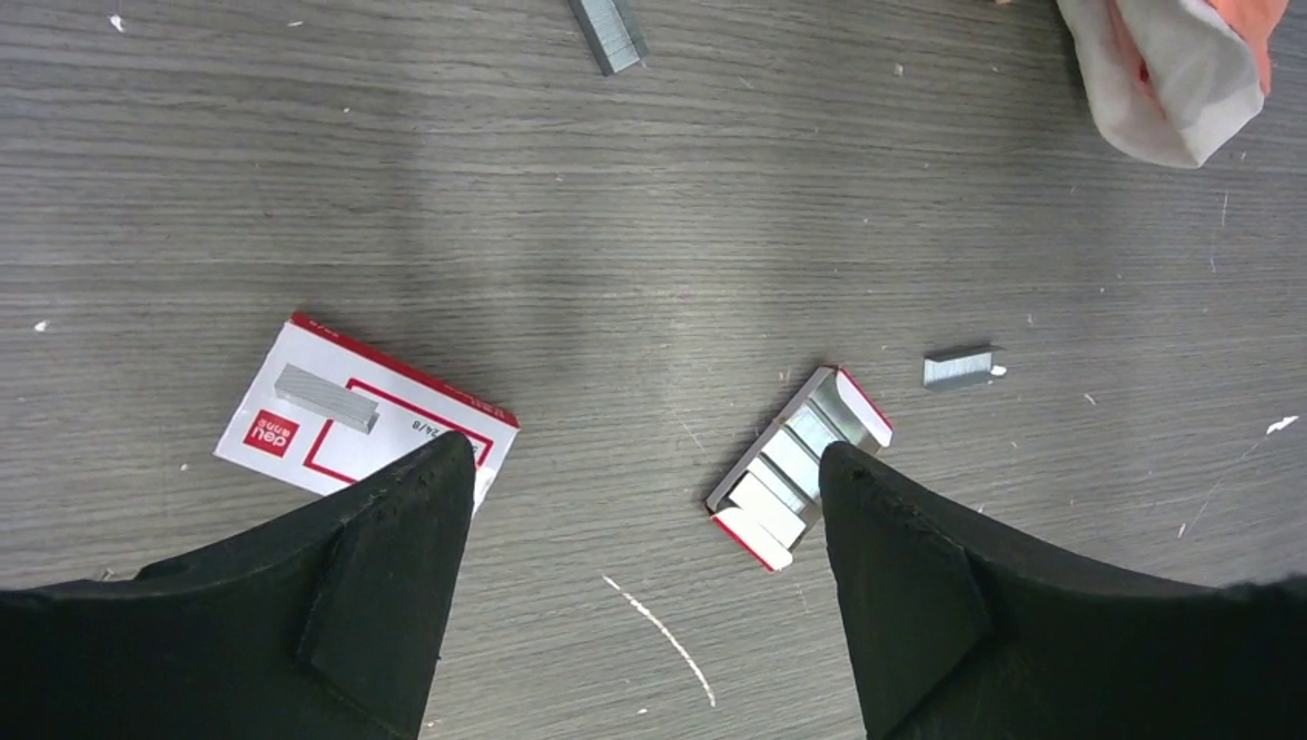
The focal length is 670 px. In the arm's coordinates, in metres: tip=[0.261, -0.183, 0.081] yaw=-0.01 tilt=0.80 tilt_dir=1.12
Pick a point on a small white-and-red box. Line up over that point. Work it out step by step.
Small white-and-red box: at (342, 409)
Spot straight below the gripper: (560, 397)
Offset right in the image: about -0.062 m
Offset up in the image: about 0.004 m
Image right, in the arm's axes = (cos(yaw), sin(yaw)) = (cos(-0.01), sin(-0.01)) = (1.000, -0.010)
Image up, in the arm's axes = (-sin(yaw), cos(yaw)) = (0.010, 1.000)
Move = offset right * image right + offset up * image up = -0.062 * (1.000, -0.010) + 0.004 * (0.010, 1.000) = (-0.062, 0.005) m
Goal = tip + move = (0.261, -0.183) + (-0.062, 0.005) = (0.199, -0.178) m
Distance to move = sqrt((-0.062)^2 + 0.005^2) = 0.062 m
Lined up to begin with (within 0.02 m)? 0.062 >= 0.02, so no
